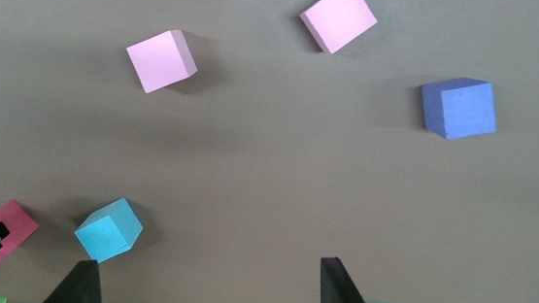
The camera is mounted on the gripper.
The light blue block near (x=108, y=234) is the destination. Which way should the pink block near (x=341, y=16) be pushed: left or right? left
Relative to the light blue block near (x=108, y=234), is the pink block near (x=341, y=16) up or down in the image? up
